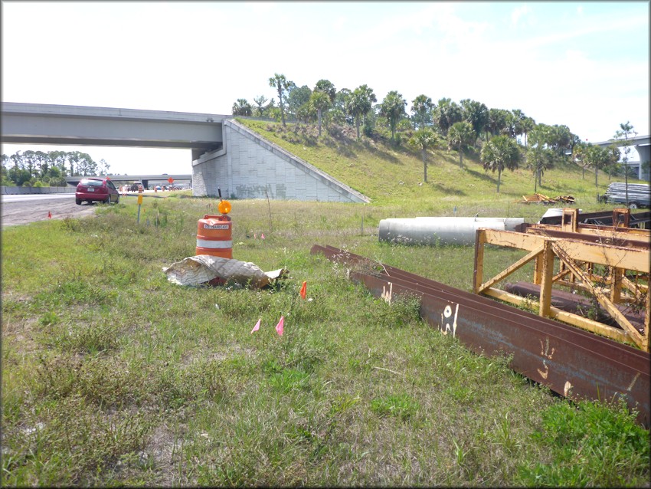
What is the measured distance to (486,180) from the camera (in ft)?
182

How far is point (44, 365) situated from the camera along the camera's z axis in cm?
379

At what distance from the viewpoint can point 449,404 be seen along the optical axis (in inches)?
149

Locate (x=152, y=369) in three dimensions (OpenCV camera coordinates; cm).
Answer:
(-159, 114, 414)

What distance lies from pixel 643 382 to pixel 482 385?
1.24 m

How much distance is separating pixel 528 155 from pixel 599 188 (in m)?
4.50

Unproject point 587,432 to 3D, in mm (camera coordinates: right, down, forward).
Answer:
(1832, 1317, 3172)

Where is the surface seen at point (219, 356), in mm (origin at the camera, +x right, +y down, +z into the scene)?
(-1120, 1185, 4781)

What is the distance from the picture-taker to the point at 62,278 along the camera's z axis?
734cm

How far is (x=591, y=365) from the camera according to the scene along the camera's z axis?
3.62 metres

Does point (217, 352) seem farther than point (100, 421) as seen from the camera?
Yes

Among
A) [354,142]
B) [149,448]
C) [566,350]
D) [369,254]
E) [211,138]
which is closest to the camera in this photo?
[149,448]

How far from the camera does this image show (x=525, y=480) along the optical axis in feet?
9.03

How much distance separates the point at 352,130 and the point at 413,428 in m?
73.5

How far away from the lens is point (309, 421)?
334cm

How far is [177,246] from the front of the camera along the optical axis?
11.1 meters

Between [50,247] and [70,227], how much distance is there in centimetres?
342

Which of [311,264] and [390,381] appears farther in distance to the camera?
[311,264]

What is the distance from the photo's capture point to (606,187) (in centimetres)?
1253

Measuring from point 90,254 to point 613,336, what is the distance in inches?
380

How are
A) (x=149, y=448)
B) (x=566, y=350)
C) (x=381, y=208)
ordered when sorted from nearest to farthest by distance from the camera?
(x=149, y=448) → (x=566, y=350) → (x=381, y=208)

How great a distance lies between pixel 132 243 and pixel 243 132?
135 ft
